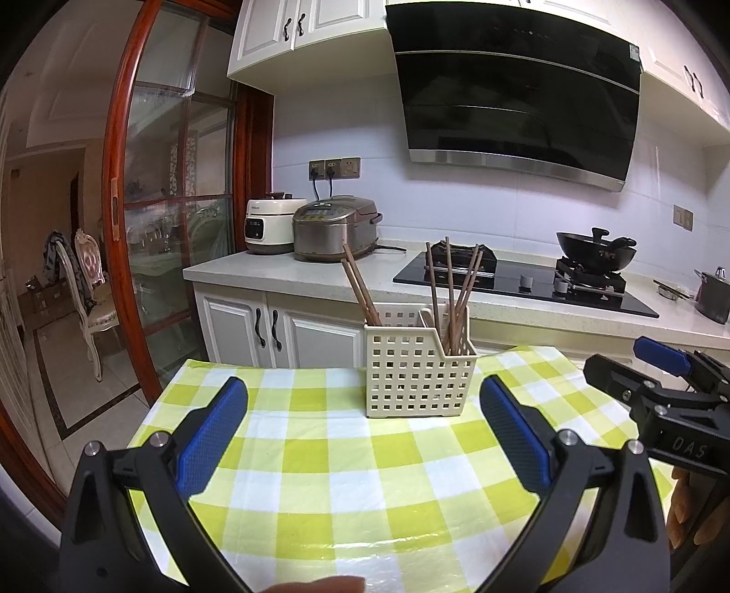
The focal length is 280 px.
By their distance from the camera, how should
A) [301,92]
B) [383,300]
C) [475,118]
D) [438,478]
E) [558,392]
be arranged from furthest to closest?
[301,92], [475,118], [383,300], [558,392], [438,478]

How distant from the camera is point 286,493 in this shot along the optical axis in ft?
0.817

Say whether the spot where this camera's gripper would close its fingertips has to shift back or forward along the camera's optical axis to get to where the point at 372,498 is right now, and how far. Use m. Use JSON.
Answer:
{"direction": "forward", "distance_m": 0.119}

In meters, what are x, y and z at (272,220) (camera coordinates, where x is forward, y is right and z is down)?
(1.014, -0.351, -0.309)

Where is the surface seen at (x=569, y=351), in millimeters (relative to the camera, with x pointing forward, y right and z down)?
(537, 493, 122)

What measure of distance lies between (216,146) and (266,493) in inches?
55.52

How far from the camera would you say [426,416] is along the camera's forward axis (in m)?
0.380

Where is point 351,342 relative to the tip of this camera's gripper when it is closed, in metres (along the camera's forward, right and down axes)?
(0.615, -0.033, 0.078)

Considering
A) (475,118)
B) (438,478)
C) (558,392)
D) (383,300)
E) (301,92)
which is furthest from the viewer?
(301,92)

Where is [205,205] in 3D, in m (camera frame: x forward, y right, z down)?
(1.114, -0.743, -0.445)

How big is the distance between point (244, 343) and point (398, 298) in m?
0.588

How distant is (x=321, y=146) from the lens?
3.851 ft

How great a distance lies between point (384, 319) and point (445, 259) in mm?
461

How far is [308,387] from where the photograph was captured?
443 millimetres

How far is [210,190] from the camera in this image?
3.670 ft

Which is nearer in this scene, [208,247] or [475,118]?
[475,118]

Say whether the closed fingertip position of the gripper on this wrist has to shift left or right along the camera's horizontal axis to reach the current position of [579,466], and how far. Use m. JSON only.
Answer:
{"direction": "right", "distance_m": 0.056}

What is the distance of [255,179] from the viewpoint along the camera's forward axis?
4.225ft

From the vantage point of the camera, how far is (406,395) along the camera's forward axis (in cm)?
35.9

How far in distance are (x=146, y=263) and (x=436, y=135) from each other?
120.5 cm

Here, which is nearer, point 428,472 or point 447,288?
point 428,472

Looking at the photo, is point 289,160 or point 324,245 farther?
point 289,160

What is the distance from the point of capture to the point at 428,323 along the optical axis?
0.392m

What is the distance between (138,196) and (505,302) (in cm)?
124.1

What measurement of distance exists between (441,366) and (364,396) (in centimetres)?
14.6

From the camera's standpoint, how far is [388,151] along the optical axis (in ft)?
3.558

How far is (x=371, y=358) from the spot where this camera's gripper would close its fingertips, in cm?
21.2
